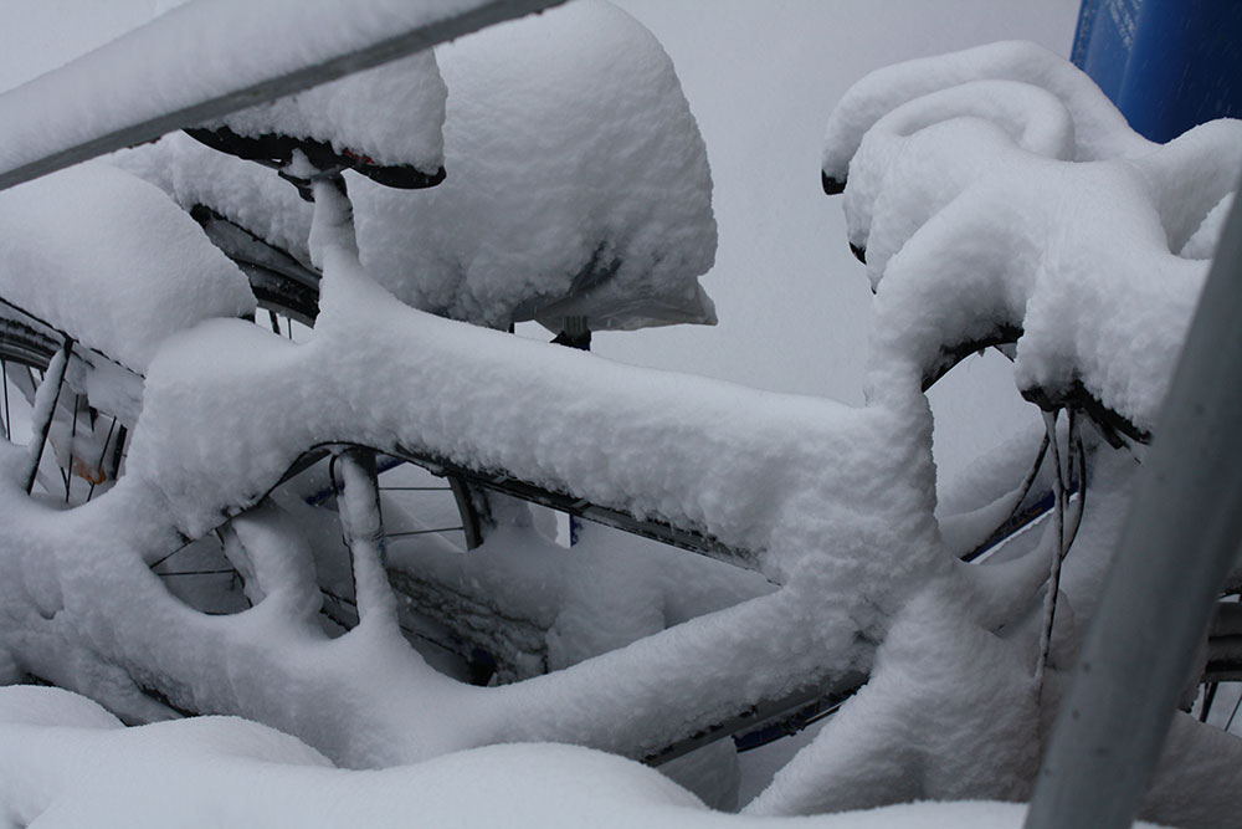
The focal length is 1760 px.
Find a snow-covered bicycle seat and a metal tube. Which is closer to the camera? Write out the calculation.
Snow-covered bicycle seat: at (349, 126), depth ≈ 157.6 cm
Metal tube: at (46, 409), depth ≈ 191.0 cm
Comparison: 157.6 < 191.0
Answer: snow-covered bicycle seat
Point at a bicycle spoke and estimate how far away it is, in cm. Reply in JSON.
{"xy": [71, 448], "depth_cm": 206.4}
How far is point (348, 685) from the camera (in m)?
1.66
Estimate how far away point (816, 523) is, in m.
1.48
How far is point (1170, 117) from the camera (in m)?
2.58
